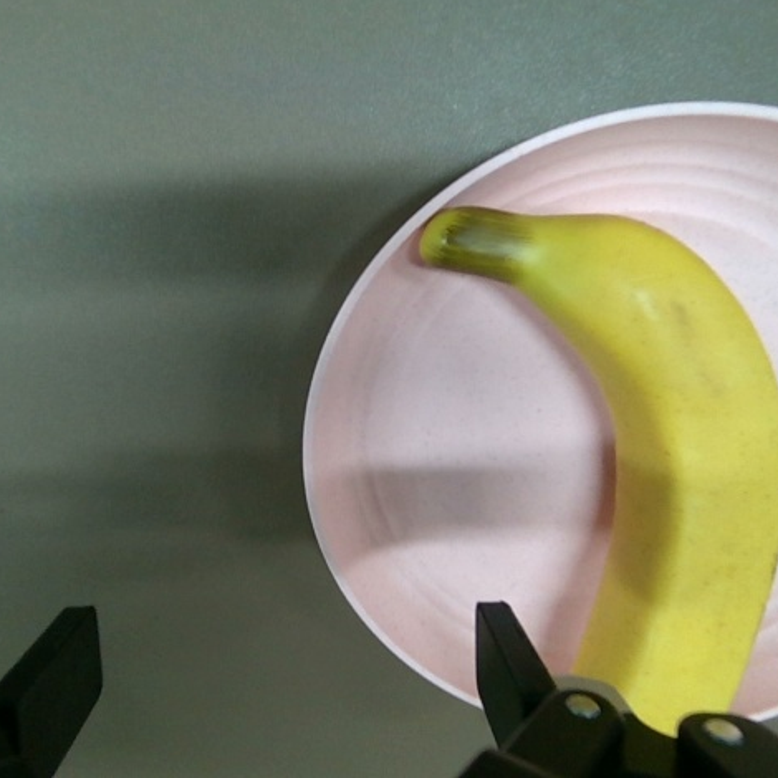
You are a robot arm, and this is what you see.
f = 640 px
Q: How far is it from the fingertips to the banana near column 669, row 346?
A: around 118 mm
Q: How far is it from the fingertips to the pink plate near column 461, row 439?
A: around 82 mm
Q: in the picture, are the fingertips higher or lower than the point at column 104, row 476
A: lower
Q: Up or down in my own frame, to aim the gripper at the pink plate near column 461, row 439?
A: up
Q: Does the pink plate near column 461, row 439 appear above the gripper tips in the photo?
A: yes
